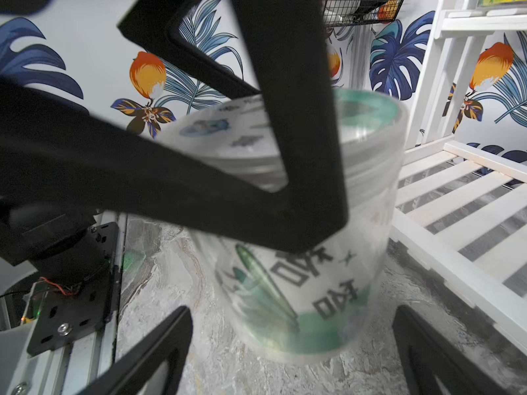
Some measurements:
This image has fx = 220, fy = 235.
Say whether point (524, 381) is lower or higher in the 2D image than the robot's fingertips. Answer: lower
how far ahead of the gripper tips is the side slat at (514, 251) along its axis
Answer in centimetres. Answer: 8.2
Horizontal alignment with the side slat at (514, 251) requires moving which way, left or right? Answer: right
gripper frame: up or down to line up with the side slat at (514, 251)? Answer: down
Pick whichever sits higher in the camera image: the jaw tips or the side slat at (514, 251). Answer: the side slat at (514, 251)
